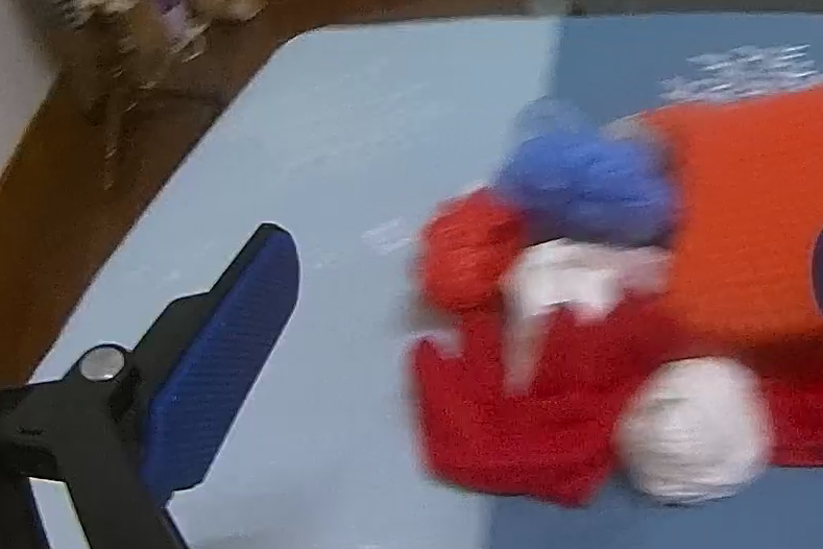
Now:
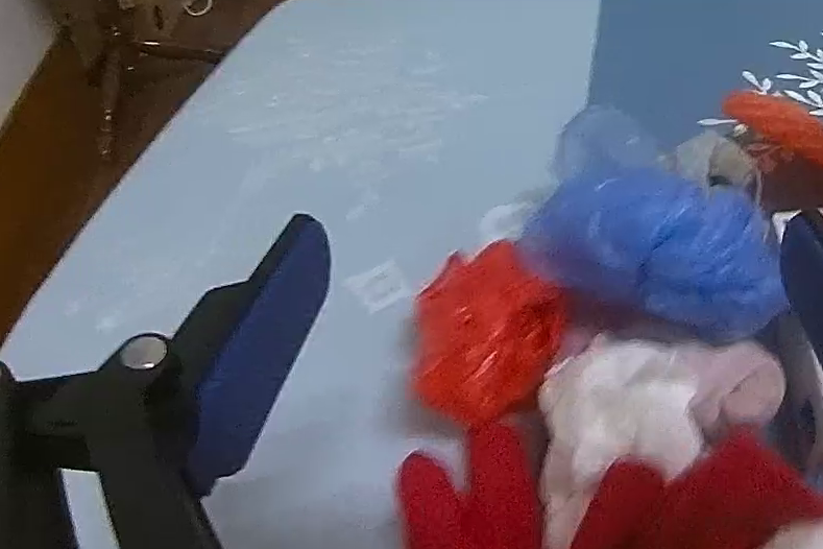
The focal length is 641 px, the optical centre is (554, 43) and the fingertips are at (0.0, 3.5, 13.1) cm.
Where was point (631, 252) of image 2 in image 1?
[561, 178]
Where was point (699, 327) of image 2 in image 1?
[612, 229]
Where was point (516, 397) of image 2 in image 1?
[489, 283]
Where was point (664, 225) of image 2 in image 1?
[585, 160]
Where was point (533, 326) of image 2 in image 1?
[502, 238]
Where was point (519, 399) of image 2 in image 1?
[491, 284]
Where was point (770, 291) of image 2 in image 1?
[658, 200]
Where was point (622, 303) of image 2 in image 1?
[557, 215]
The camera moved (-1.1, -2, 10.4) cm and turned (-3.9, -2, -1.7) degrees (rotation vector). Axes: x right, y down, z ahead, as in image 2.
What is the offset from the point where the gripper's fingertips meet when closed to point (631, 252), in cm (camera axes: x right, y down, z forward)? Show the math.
Match in image 1: (561, 178)
Lens distortion: small
With the camera's turn undone = (561, 178) rotated by (3.9, 2, 1.7) degrees = (580, 134)
Parallax in y = 134 - 252 = -118 px
Pixels from centre = 134 - 43 = 91 px
Depth = (focal length * move down - pixels from centre * move ahead) / parallax = (641 * (-2) - 91 * 10.4) / (-118) = (-1282 - 946.4) / (-118) = -2228.4 / (-118) = 18.9 cm
Right of the camera ~ 2.4 cm
Down from the camera ~ 6.4 cm
From the fingertips = (right, down, depth) - fingertips = (2.4, 6.4, 18.9) - (0.0, 3.5, 13.1) = (2.4, 2.9, 5.8) cm
Would the fingertips close on that exact spot? no
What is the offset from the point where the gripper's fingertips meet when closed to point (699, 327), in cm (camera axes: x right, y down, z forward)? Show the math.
Match in image 1: (612, 229)
Lens distortion: too large to triangulate
Depth by eye ~ 17.9 cm
Right of the camera ~ 4.4 cm
Down from the camera ~ 8.7 cm
From the fingertips = (right, down, depth) - fingertips = (4.4, 8.7, 17.9) - (0.0, 3.5, 13.1) = (4.4, 5.2, 4.8) cm
Would the fingertips close on that exact spot? no
